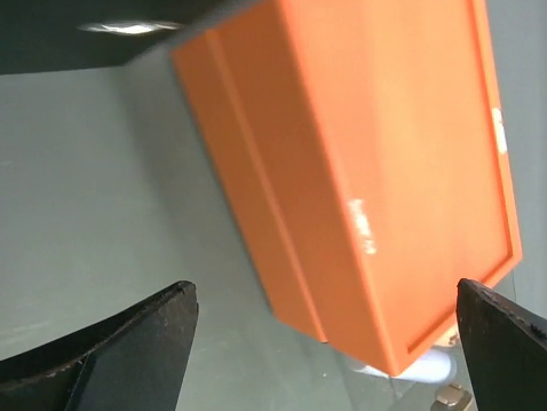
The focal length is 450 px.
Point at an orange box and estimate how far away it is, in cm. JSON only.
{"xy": [345, 95], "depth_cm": 23.3}
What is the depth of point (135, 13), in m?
0.173
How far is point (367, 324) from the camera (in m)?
0.278
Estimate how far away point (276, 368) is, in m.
0.409
